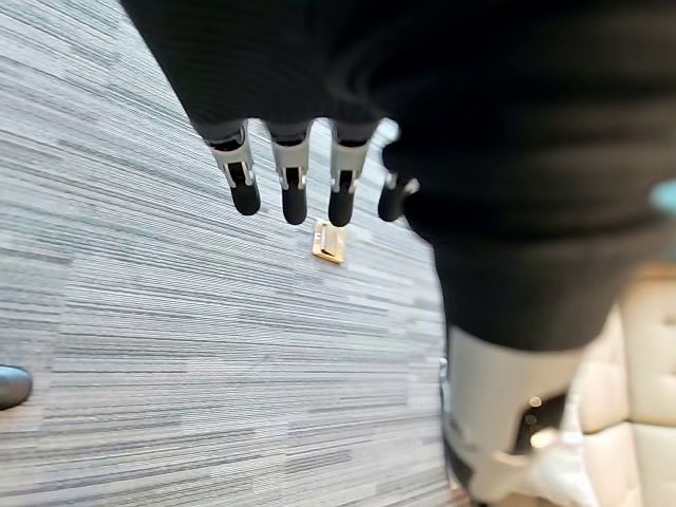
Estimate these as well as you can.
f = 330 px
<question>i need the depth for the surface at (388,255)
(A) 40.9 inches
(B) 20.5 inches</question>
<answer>(A) 40.9 inches</answer>
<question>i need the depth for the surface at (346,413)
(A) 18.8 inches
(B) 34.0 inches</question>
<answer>(B) 34.0 inches</answer>
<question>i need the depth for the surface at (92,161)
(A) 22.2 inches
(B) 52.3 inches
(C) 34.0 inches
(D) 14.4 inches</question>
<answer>(A) 22.2 inches</answer>
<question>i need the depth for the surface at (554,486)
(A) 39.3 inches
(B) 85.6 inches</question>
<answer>(A) 39.3 inches</answer>
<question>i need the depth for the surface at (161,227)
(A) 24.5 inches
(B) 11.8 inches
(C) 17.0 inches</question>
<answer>(A) 24.5 inches</answer>
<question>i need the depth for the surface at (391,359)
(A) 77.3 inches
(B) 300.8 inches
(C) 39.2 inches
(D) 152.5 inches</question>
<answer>(C) 39.2 inches</answer>
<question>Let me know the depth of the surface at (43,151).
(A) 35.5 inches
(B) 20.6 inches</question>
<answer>(B) 20.6 inches</answer>
